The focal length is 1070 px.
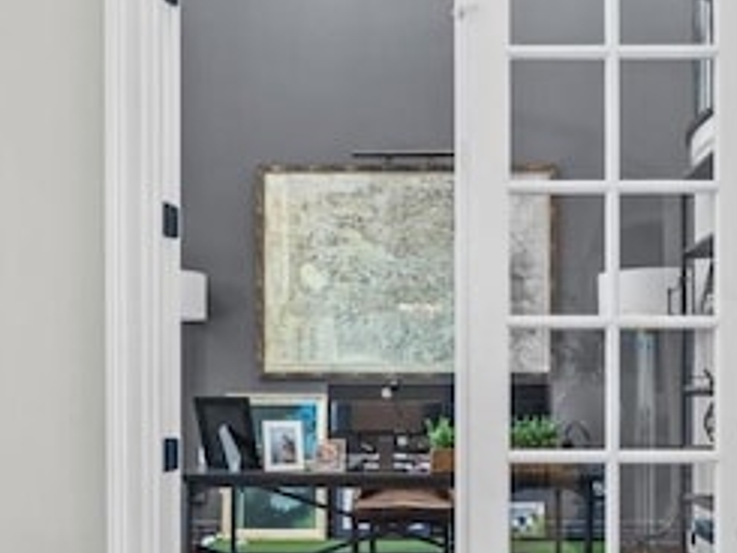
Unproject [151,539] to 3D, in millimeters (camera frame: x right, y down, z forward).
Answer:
(-495, 606, 2431)

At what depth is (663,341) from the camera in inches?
99.0

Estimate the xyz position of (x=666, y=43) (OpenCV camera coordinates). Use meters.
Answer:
(0.71, -0.54, 2.56)

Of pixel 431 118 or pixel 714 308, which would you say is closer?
pixel 714 308

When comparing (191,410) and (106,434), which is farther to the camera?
(191,410)

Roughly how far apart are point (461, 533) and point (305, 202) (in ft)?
13.3

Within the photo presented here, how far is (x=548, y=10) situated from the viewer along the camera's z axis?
8.63 feet

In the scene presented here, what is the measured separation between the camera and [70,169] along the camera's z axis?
2.49 m

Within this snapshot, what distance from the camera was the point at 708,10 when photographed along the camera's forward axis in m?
2.57

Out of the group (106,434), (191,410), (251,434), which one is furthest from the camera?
(191,410)

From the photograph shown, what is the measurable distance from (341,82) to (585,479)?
14.5 ft

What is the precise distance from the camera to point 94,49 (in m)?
2.52

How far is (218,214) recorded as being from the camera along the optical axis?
6465 millimetres

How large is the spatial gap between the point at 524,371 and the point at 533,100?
653mm

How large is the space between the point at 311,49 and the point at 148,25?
4137 millimetres

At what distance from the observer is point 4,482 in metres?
2.43

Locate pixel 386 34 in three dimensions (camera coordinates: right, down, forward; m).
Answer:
(0.12, -1.43, 6.60)

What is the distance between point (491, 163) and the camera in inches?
101

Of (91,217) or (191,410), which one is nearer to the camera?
(91,217)

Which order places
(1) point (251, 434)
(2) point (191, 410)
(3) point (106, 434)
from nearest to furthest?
(3) point (106, 434) < (1) point (251, 434) < (2) point (191, 410)

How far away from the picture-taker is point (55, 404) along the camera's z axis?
244 cm

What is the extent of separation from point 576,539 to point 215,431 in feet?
9.08

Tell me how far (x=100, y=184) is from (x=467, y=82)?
88 cm
